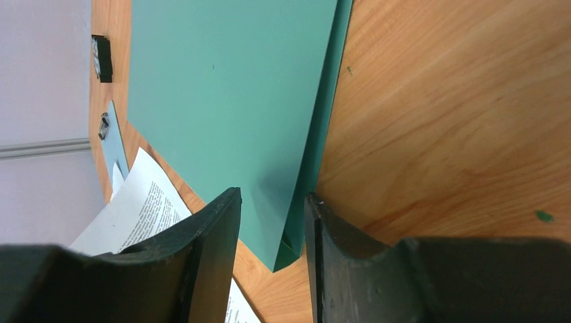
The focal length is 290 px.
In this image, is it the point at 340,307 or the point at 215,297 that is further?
the point at 215,297

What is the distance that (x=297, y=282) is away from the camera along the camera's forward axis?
0.17m

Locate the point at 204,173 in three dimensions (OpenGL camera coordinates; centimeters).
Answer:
(-5.9, -1.1, -21.9)

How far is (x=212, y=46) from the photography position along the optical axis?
7.25 inches

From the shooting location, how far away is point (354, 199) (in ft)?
0.42

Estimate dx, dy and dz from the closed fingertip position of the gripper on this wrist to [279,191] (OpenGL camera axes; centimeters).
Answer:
(0.4, 0.1, -0.7)

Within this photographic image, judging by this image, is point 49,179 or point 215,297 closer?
point 215,297

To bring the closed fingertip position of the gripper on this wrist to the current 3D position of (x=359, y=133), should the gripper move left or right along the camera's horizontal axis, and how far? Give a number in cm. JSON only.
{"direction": "right", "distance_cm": 3.8}

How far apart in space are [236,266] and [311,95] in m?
0.16

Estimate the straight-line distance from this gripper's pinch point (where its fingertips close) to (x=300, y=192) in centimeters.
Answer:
1.5

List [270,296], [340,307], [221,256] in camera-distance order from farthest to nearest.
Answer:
[270,296]
[221,256]
[340,307]

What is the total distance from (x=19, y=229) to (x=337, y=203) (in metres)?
0.94

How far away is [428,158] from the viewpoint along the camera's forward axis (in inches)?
3.98

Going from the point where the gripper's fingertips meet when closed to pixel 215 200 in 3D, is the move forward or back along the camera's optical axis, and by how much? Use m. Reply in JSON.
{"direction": "back", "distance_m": 0.026}

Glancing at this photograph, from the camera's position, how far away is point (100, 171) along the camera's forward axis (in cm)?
79.2

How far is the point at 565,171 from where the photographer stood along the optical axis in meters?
0.07

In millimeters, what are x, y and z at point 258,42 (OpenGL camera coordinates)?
(-12, 61, -150)

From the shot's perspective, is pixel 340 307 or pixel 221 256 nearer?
pixel 340 307

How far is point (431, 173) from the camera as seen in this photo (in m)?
0.10

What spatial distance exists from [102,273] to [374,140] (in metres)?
0.10

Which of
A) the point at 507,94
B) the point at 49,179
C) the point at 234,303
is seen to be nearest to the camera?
the point at 507,94

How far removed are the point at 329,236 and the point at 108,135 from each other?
0.64 meters

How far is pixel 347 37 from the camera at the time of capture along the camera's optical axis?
11.9 cm

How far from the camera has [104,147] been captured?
664 millimetres

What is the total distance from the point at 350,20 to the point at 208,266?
0.11 metres

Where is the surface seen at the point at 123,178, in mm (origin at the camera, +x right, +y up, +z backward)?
(-294, -35, -531)

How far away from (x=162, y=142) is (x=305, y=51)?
7.82 inches
